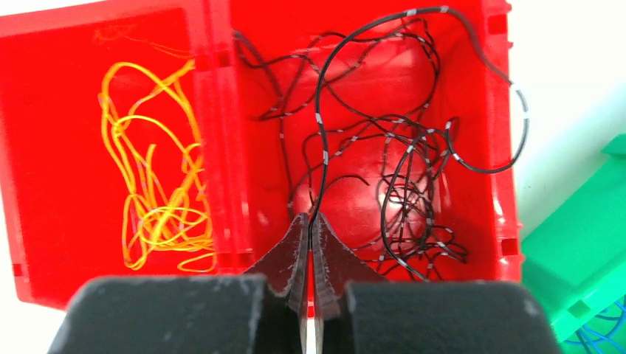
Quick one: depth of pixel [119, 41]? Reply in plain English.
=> Looking through the camera, pixel [119, 41] is about 6 inches away.
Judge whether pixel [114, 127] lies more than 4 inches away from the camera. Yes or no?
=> Yes
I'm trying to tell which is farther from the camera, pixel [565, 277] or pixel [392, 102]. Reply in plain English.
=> Of the two, pixel [565, 277] and pixel [392, 102], the farther is pixel [392, 102].
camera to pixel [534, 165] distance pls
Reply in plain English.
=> The distance between the camera and pixel [534, 165] comes out to 8 inches.
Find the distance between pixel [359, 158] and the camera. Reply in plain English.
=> The range from the camera to pixel [359, 158] is 8 inches.
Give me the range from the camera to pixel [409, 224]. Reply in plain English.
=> Seen from the camera, pixel [409, 224] lies at a depth of 8 inches.
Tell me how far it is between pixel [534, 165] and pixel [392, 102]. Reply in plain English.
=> Pixel [392, 102] lies at a distance from pixel [534, 165] of about 4 inches.
